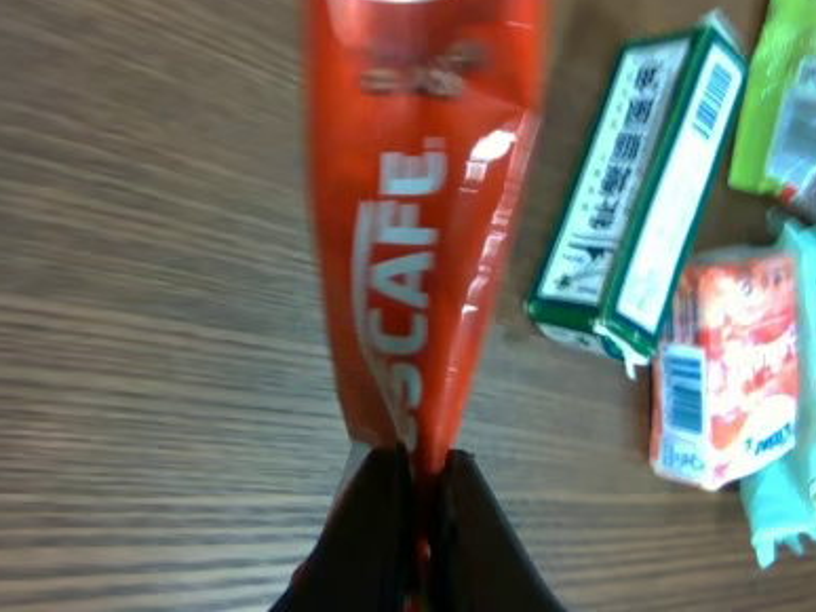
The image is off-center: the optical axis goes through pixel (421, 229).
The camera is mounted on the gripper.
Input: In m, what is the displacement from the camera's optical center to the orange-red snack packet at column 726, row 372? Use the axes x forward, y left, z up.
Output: (0.215, -0.096, -0.045)
